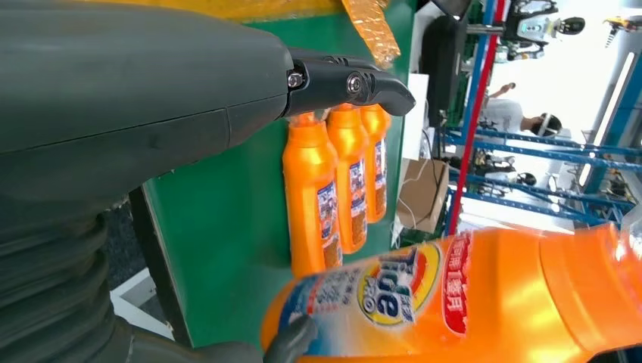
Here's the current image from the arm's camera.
Range to the point at column 283, row 153? Give it in meters. Round it. Answer: approximately 0.46 m
